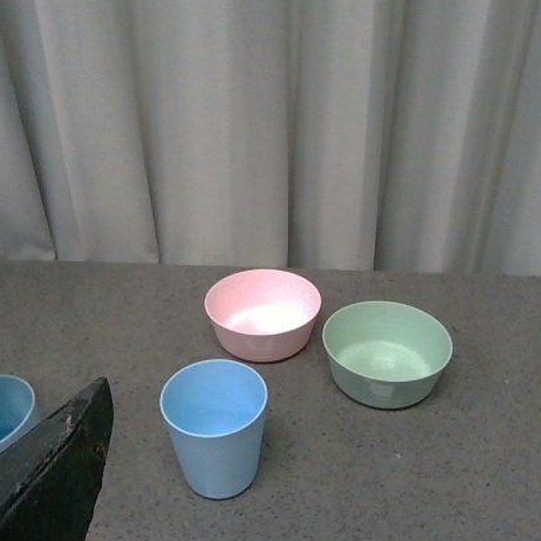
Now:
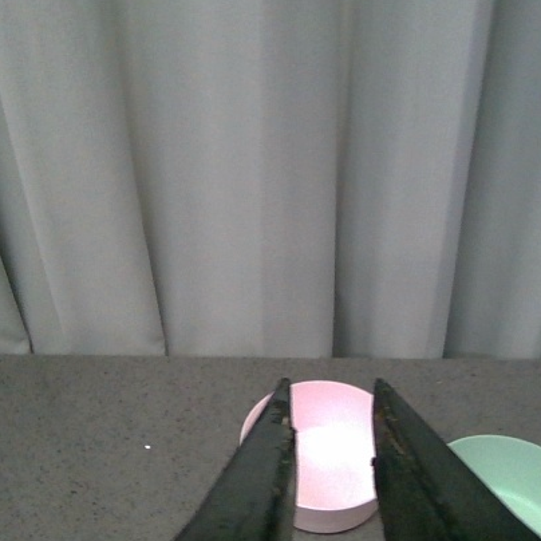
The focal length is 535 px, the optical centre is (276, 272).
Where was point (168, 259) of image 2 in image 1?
[161, 184]
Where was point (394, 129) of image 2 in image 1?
[326, 86]
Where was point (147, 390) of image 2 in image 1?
[143, 283]
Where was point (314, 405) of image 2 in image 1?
[263, 287]
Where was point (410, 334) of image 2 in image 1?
[345, 249]
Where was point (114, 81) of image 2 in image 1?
[124, 46]
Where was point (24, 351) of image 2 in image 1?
[51, 258]
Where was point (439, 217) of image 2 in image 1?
[360, 153]
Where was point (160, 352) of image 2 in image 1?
[154, 261]
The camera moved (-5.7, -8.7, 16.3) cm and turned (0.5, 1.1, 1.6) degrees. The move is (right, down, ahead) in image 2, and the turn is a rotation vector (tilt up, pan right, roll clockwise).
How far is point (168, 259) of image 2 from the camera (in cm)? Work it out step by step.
In image 1: (161, 184)
Lens distortion: small
With the camera's turn undone = (161, 184) rotated by (-0.5, -1.1, -1.6) degrees = (148, 192)
Parallax in y = 192 - 259 = -67 px
Pixels from centre = 192 - 272 = -80 px
Depth = (focal length · move down - pixels from centre · move ahead) / parallax = (535 · (-8.7) - (-80) · 16.3) / (-67) = (-4654.5 - (-1304)) / (-67) = -3350.5 / (-67) = 50.0 cm
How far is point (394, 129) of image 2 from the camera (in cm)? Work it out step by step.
In image 1: (326, 86)
Lens distortion: small
With the camera's turn undone = (326, 86) rotated by (-0.5, -1.1, -1.6) degrees = (310, 90)
Parallax in x = 310 - 394 = -84 px
Pixels from centre = 310 - 276 = 34 px
Depth = (focal length · move right - pixels from centre · move ahead) / parallax = (535 · (-5.7) - 34 · 16.3) / (-84) = (-3049.5 - 554.2) / (-84) = -3603.7 / (-84) = 42.9 cm
